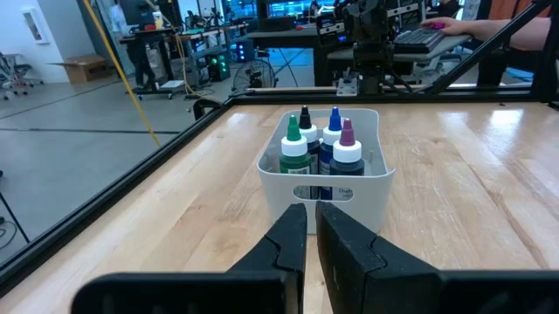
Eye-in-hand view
* **forward distance from the jaw tips along the approach axis to the small bottle @ (307, 127) (centimetres):** 22.2
* **sideways offset of the small bottle @ (307, 127) from fingertips (centimetres):** 1.9 right
